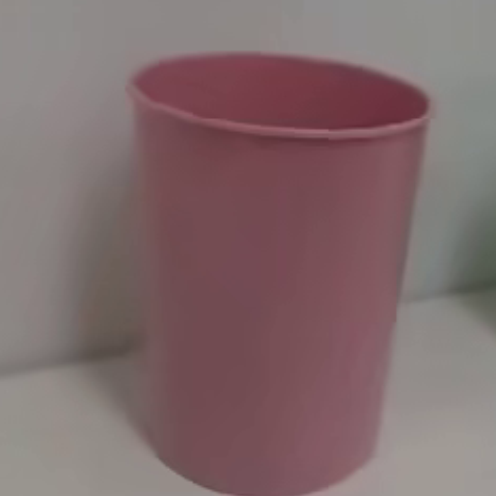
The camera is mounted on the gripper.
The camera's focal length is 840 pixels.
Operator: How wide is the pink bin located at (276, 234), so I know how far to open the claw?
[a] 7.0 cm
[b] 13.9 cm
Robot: b
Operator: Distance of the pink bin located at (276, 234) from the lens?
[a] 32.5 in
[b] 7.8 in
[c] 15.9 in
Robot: c
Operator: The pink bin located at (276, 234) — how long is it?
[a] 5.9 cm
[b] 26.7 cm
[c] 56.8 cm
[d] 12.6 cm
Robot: b
